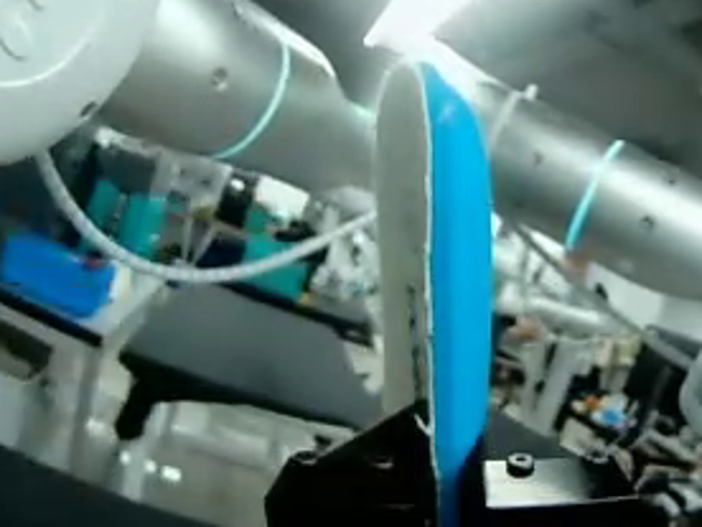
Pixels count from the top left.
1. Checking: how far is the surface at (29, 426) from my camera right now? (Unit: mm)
About 1374 millimetres.
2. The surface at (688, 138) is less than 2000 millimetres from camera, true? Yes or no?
No.
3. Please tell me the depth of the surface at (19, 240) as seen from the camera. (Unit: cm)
About 141.4 centimetres.
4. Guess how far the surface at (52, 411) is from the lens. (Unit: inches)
About 59.5 inches.
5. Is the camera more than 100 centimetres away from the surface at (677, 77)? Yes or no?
Yes.
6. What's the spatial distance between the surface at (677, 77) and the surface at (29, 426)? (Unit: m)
About 3.581 metres.
